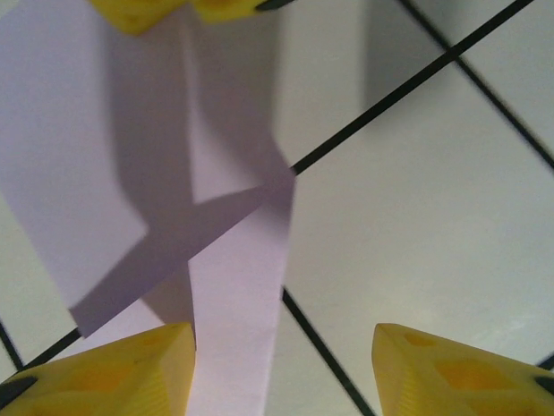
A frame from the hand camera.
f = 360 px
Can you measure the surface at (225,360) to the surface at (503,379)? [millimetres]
approx. 86 mm
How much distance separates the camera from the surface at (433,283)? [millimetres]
approx. 119 mm
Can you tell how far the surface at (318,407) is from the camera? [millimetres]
approx. 119 mm
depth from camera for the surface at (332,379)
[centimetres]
approx. 12 cm
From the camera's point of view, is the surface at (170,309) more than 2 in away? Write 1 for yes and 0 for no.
1
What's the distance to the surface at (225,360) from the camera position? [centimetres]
approx. 12 cm
